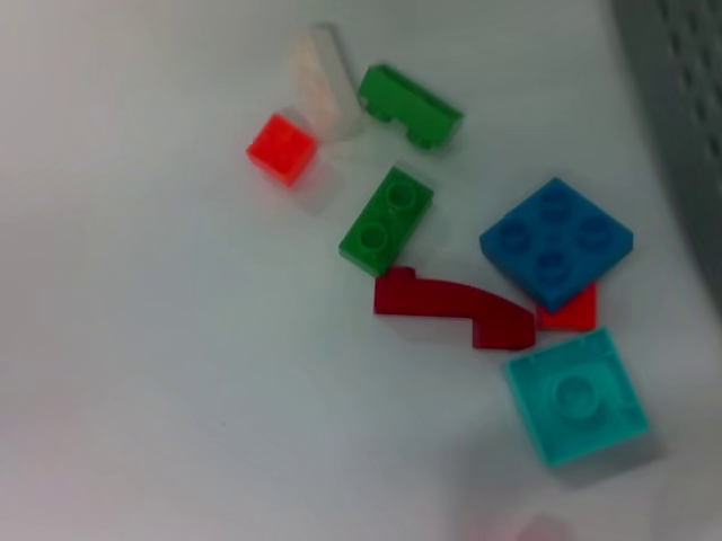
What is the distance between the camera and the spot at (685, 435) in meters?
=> 0.208 m
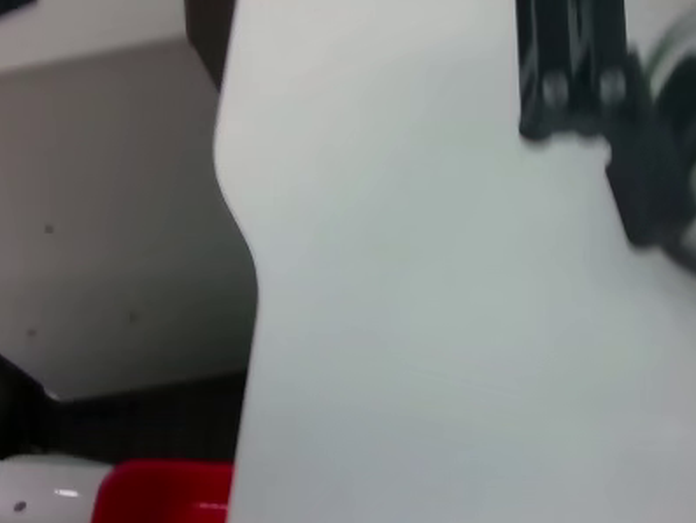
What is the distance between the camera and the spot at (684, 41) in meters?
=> 0.335 m
